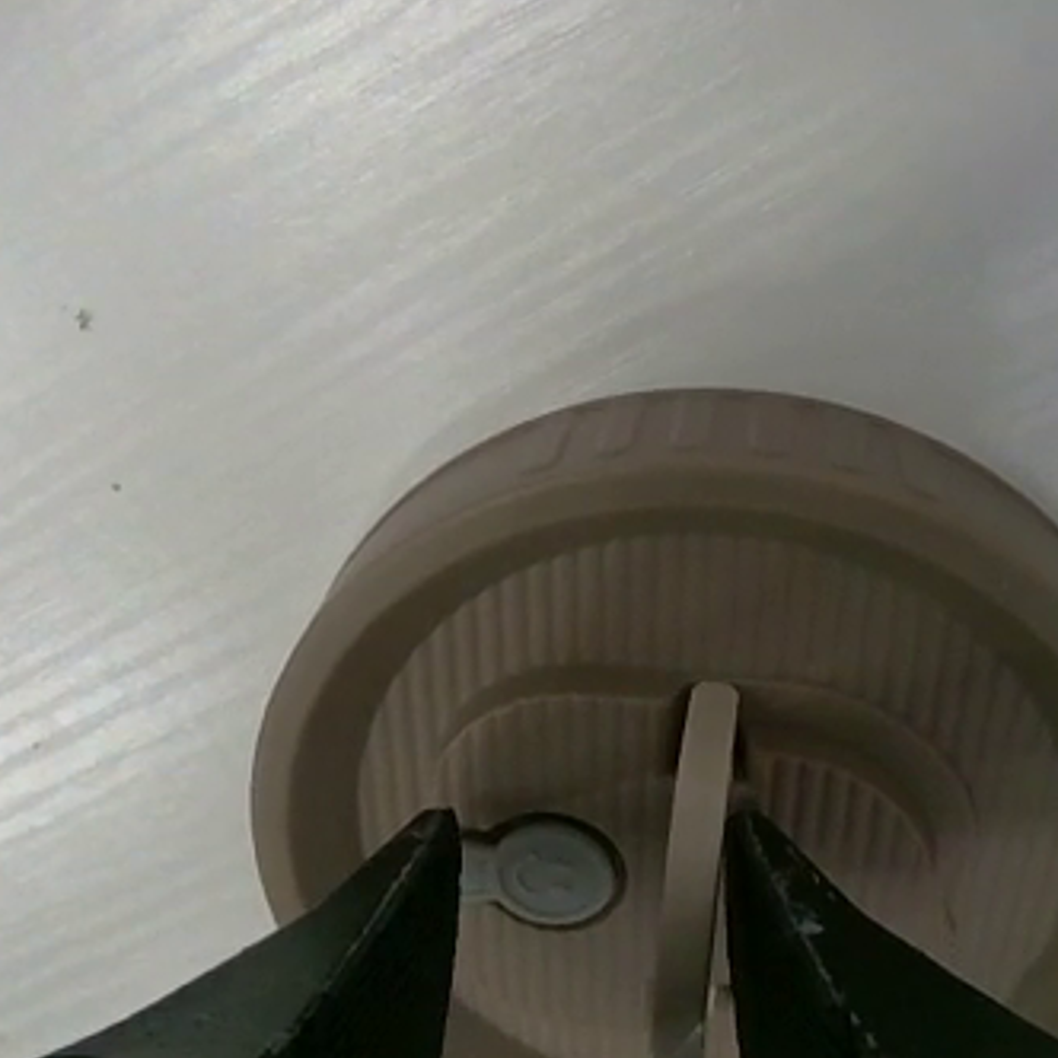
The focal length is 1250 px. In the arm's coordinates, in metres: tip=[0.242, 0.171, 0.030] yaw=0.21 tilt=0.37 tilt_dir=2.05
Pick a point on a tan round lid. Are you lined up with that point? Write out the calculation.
Tan round lid: at (951, 734)
Spot straight below the gripper: (584, 830)
Offset right in the picture ≈ 0.041 m
Offset up in the picture ≈ 0.016 m
Picture right, in the arm's axes = (cos(yaw), sin(yaw)) = (cos(0.21), sin(0.21)) = (0.978, 0.208)
Picture up, in the arm's axes = (-sin(yaw), cos(yaw)) = (-0.208, 0.978)
Move = offset right × picture right + offset up × picture up = 0.041 × (0.978, 0.208) + 0.016 × (-0.208, 0.978) = (0.037, 0.024) m
New position = tip + move = (0.242, 0.171) + (0.037, 0.024) = (0.279, 0.195) m
Distance to move = √(0.037² + 0.024²) = 0.044 m
Lined up (within 0.02 m)? 0.044 ≥ 0.02, so no
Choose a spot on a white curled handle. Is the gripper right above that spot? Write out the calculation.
White curled handle: at (689, 906)
Spot straight below the gripper: (584, 830)
Offset right in the picture ≈ 0.013 m
Offset up in the picture ≈ 0.003 m
Picture right, in the arm's axes = (cos(yaw), sin(yaw)) = (cos(0.21), sin(0.21)) = (0.978, 0.208)
Picture up, in the arm's axes = (-sin(yaw), cos(yaw)) = (-0.208, 0.978)
Move = offset right × picture right + offset up × picture up = 0.013 × (0.978, 0.208) + 0.003 × (-0.208, 0.978) = (0.012, 0.006) m
New position = tip + move = (0.242, 0.171) + (0.012, 0.006) = (0.254, 0.177) m
Distance to move = √(0.012² + 0.006²) = 0.013 m
Lined up (within 0.02 m)? 0.013 < 0.02, so yes
